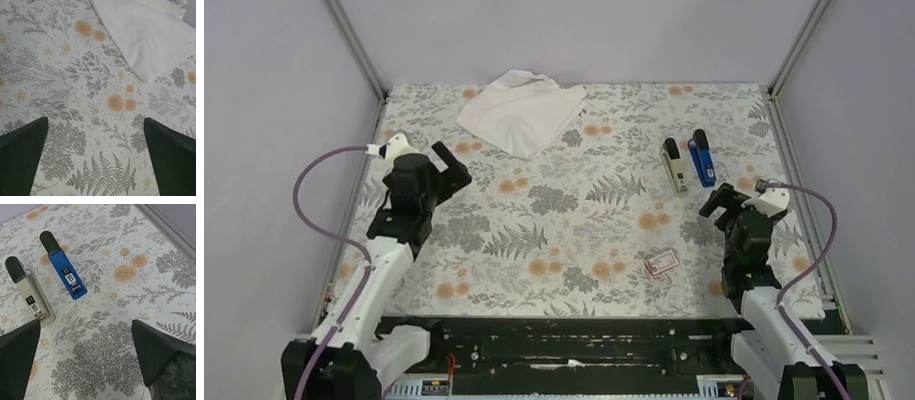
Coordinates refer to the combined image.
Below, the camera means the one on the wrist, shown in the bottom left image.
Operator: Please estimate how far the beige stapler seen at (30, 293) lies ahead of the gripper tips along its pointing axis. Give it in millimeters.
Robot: About 110 mm.
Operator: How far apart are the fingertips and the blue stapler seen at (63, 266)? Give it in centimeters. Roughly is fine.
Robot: About 17 cm.
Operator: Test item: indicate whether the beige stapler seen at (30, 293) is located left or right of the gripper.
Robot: Left.
